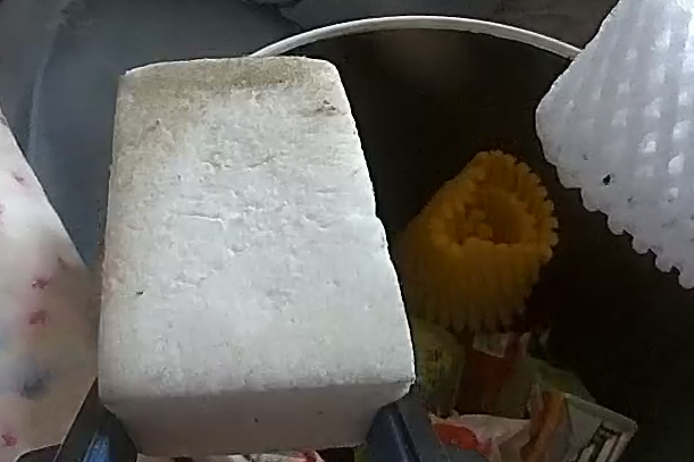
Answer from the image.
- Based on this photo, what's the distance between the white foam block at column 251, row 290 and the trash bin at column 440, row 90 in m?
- 0.19m
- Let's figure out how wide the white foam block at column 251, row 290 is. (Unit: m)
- 0.05m
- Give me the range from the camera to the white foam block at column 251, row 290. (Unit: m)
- 0.11m
